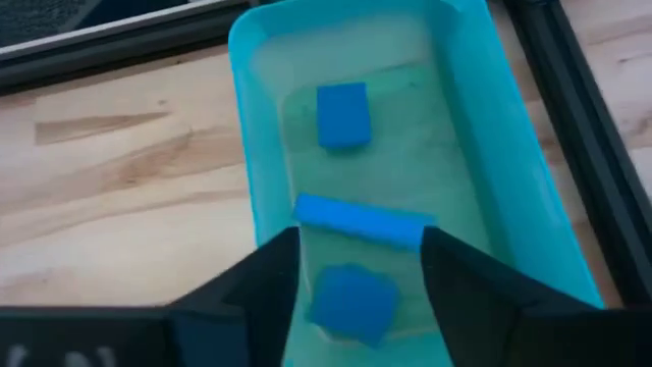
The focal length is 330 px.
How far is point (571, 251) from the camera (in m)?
0.134
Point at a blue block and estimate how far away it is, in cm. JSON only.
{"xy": [342, 108], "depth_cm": 21.6}
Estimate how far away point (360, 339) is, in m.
0.187
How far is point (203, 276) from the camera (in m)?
0.214
